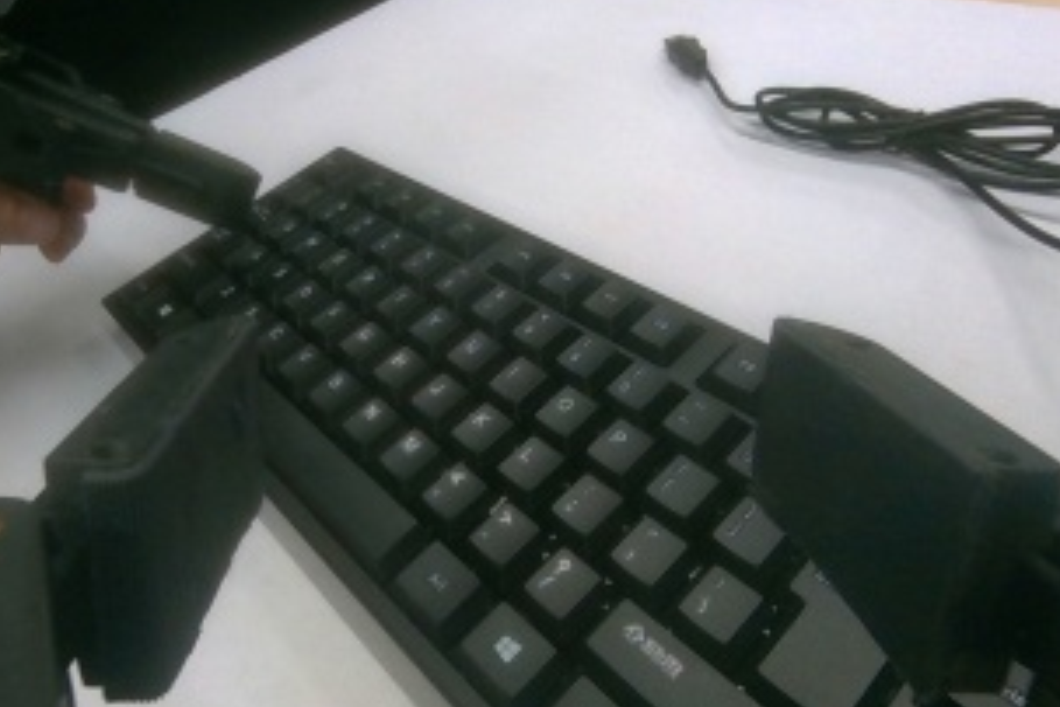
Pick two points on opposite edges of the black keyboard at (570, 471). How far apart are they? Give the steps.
True span ~ 12.7 cm
Endpoints: (388, 631), (733, 329)
Span in the image = sqrt((733 - 388)**2 + (631 - 329)**2) = 459 px
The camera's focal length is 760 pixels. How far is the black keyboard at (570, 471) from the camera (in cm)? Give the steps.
Distance from the camera = focal length * true span / span in the image = 760 * 12.7 / 459 = 21.0 cm
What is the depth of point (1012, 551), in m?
0.07
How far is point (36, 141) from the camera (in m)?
0.24
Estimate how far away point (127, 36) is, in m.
0.54
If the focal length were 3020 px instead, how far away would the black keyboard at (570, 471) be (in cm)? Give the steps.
Distance from the camera = focal length * true span / span in the image = 3020 * 12.7 / 459 = 83.6 cm
